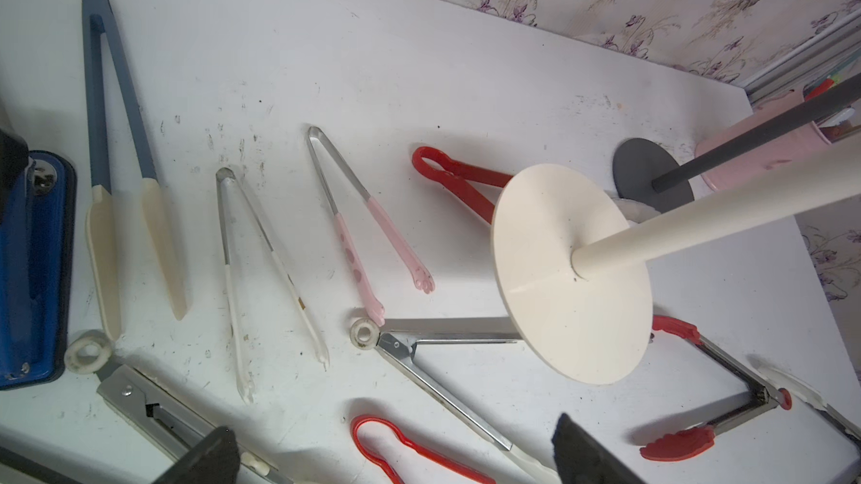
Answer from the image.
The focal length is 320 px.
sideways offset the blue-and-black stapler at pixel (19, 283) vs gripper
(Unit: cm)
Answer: Left 22.7 cm.
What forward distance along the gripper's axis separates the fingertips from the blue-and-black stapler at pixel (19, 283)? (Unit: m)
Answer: 0.105 m.
